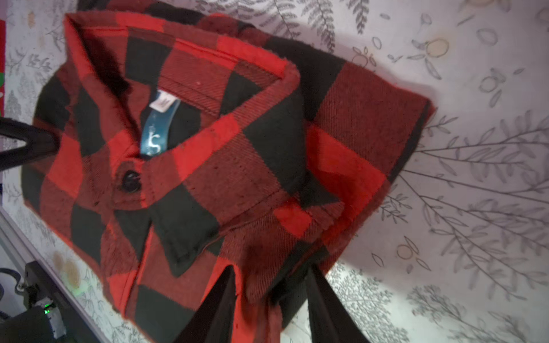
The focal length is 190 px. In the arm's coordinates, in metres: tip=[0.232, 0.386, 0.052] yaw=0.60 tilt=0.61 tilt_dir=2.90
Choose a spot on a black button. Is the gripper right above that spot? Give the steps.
Black button: at (130, 181)
Where the gripper would land: (269, 277)
Gap right in the picture ≈ -0.085 m
Gap up in the picture ≈ 0.042 m
Picture right, in the arm's axes = (cos(yaw), sin(yaw)) = (cos(0.60), sin(0.60)) = (0.825, 0.565)
Picture up, in the arm's axes = (-sin(yaw), cos(yaw)) = (-0.565, 0.825)
Move = gap right × picture right + gap up × picture up = -0.085 × (0.825, 0.565) + 0.042 × (-0.565, 0.825) = (-0.094, -0.013) m
Target = tip + move = (0.232, 0.386) + (-0.094, -0.013) = (0.138, 0.373) m
Distance to move = √((-0.094)² + (-0.013)²) = 0.095 m
Lined up (within 0.02 m)? 0.095 ≥ 0.02, so no
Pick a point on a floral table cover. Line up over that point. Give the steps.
Floral table cover: at (439, 274)
Where the gripper would land: (269, 277)
Gap right in the picture ≈ 0.078 m
Gap up in the picture ≈ -0.003 m
Picture right, in the arm's axes = (cos(yaw), sin(yaw)) = (cos(0.60), sin(0.60)) = (0.825, 0.565)
Picture up, in the arm's axes = (-sin(yaw), cos(yaw)) = (-0.565, 0.825)
Move = gap right × picture right + gap up × picture up = 0.078 × (0.825, 0.565) + (-0.003) × (-0.565, 0.825) = (0.066, 0.042) m
Target = tip + move = (0.232, 0.386) + (0.066, 0.042) = (0.298, 0.428) m
Distance to move = √(0.066² + 0.042²) = 0.078 m
Lined up already (within 0.02 m)? 0.078 ≥ 0.02, so no
